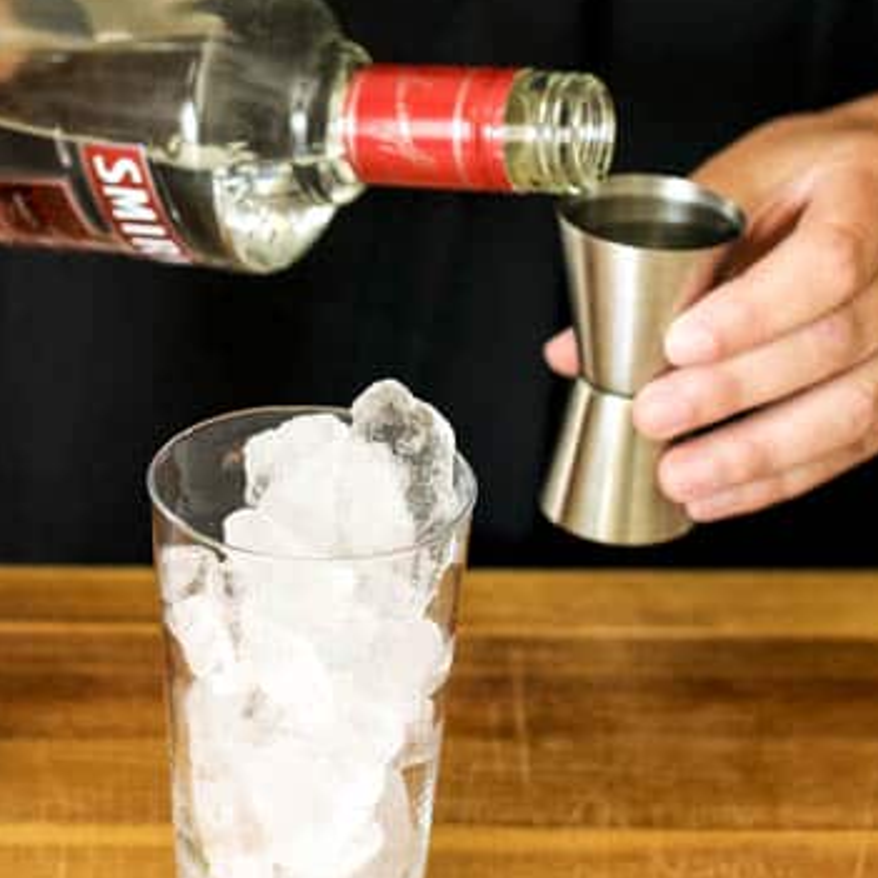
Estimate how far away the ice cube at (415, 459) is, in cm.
78.8
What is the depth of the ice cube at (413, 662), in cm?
74.7
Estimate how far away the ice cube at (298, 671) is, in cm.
73.4
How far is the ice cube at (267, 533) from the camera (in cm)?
74.8
